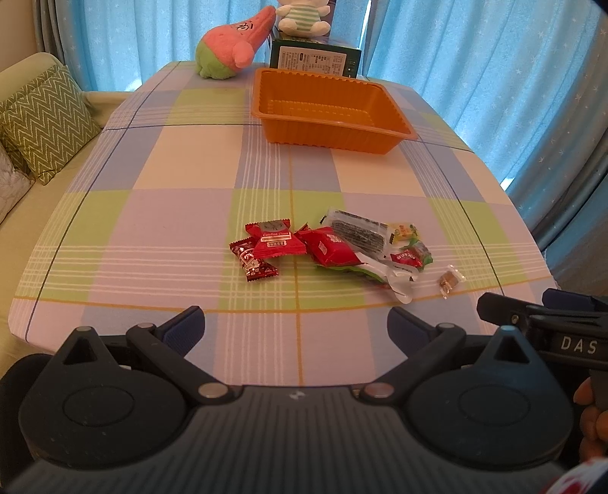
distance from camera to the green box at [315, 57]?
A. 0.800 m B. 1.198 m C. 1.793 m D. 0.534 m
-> D. 0.534 m
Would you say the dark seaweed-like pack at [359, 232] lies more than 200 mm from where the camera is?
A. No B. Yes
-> B. Yes
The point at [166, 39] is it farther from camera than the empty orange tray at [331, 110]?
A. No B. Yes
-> B. Yes
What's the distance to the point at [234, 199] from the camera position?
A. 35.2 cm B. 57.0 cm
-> A. 35.2 cm
